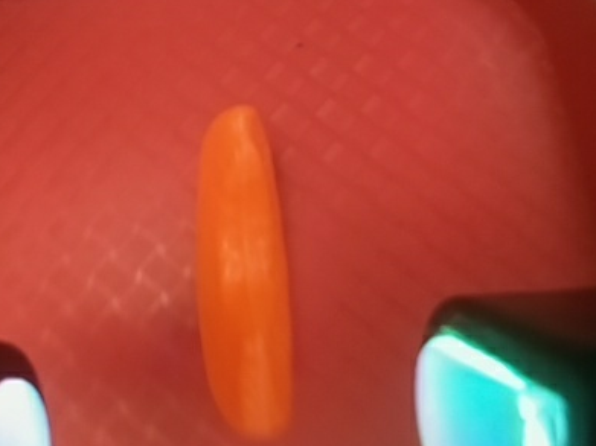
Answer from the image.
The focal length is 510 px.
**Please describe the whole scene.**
A smooth, slender orange object with rounded ends lies on a red surface with a crisscross texture. The tips of what look like gripper fingers show at the lower left and lower right, and the right one has a bright teal part. The picture is somewhat blurry.

**Report the depth value at the spot at pixel x=6, y=90. Roughly is fine.**
Roughly 0.13 m

**Quick one: the spot at pixel x=541, y=279 nearer the lens than the narrow elongated strip at x=244, y=270? Write 1 for yes and 0 for no.**
0

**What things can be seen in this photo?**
A long orange object, a red textured surface, and parts of two gripper fingers at the lower edges.

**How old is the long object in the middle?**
I can't tell its age from a photo.

